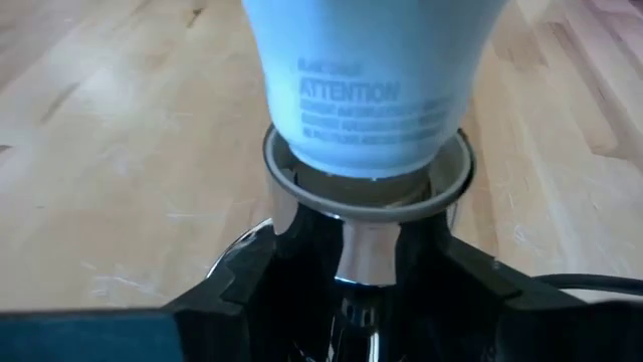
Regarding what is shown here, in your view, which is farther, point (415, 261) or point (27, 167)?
point (27, 167)

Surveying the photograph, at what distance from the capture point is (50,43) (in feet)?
0.887

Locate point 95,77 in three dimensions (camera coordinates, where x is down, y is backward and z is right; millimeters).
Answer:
(-78, -245, -169)

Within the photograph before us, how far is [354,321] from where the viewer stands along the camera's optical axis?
71 mm

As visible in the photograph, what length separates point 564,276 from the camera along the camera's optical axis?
0.536 ft

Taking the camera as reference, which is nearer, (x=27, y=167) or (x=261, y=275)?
(x=261, y=275)

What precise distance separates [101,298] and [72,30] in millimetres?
257

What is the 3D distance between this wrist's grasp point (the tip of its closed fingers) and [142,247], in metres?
0.115

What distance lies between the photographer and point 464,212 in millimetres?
186

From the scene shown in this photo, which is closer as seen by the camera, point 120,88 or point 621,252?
point 621,252

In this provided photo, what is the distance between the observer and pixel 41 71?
246mm

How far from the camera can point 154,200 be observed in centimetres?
18.1

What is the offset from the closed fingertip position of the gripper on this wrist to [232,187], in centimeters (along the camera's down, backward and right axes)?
(-1.6, -8.0, -6.1)

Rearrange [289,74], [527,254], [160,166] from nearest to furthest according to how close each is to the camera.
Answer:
[289,74]
[527,254]
[160,166]

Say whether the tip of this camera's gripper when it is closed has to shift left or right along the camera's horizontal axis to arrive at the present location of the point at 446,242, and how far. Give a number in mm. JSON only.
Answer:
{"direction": "right", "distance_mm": 18}

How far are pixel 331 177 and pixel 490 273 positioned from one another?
1.61 inches

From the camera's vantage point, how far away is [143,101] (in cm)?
23.1

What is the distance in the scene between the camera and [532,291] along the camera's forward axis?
6.3 cm

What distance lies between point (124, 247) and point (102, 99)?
0.127 metres

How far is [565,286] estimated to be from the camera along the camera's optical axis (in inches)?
6.32

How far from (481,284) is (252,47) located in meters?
0.267

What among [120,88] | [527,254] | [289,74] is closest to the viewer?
[289,74]

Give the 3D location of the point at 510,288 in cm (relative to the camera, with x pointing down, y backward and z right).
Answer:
(2.1, -6.4, 3.7)

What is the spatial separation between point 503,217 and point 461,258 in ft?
0.423

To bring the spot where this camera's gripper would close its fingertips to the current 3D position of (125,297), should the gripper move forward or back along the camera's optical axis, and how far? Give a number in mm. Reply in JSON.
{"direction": "forward", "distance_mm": 39}

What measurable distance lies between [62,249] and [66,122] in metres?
0.099

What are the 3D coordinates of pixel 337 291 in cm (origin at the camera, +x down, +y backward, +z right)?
(2.3, -7.0, 0.3)
